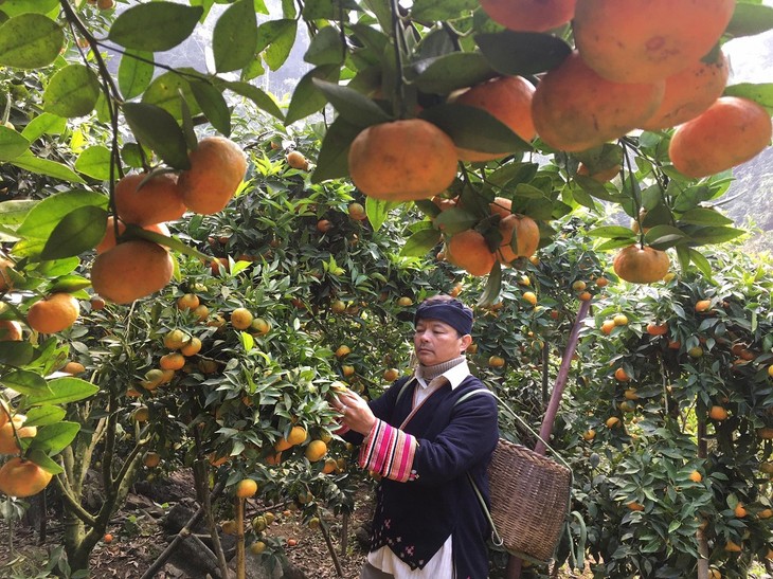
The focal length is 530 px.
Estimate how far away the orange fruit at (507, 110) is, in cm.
38.8
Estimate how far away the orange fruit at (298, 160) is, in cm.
228.5
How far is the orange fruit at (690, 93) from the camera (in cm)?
34.8
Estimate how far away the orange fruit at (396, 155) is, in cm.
33.3
